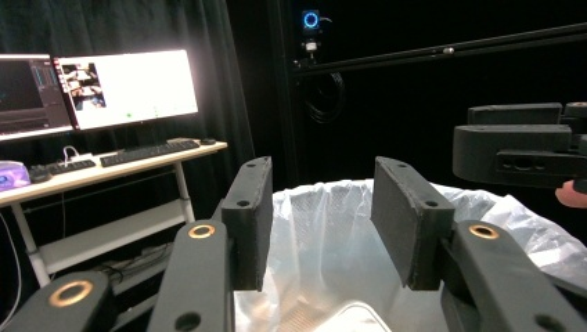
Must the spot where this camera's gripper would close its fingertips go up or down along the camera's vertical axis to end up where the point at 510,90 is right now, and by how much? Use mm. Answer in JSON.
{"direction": "up", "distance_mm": 230}

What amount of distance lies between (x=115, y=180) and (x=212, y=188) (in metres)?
0.62

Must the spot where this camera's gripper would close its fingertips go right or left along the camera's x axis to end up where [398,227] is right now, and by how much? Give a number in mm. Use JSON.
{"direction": "right", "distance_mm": 20}

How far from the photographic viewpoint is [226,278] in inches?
2.21

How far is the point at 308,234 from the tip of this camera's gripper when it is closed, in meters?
0.18

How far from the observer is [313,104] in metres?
1.38

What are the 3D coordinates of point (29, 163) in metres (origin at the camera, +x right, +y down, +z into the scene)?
(-1.264, -0.012, 1.427)

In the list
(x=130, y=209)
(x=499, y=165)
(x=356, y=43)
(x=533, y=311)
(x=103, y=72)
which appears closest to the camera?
(x=533, y=311)

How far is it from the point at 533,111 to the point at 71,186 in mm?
1313

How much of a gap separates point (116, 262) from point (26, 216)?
0.53 m

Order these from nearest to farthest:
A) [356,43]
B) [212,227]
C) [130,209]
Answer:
[212,227] < [356,43] < [130,209]

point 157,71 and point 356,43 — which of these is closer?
point 356,43

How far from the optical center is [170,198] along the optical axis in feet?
6.18

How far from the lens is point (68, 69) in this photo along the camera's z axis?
1.35 m

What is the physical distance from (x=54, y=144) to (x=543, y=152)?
1877 millimetres

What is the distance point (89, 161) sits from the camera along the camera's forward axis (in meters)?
1.32

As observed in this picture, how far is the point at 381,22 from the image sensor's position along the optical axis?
108.1 cm

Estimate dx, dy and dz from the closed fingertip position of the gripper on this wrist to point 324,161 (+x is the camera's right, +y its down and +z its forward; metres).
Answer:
(0.135, -0.032, 1.296)

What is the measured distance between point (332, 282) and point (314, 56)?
1.15m

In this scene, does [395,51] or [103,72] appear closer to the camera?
[395,51]

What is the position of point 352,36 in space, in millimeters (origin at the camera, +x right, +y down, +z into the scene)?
(229, -507, 1170)

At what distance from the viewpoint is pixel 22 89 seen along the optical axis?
4.114ft

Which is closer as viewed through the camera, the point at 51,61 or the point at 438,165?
the point at 438,165

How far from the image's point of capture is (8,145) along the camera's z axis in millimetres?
1368

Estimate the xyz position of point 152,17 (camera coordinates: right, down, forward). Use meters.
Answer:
(-0.830, -0.881, 1.760)

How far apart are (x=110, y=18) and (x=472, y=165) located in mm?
2006

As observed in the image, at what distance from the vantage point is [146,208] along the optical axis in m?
1.79
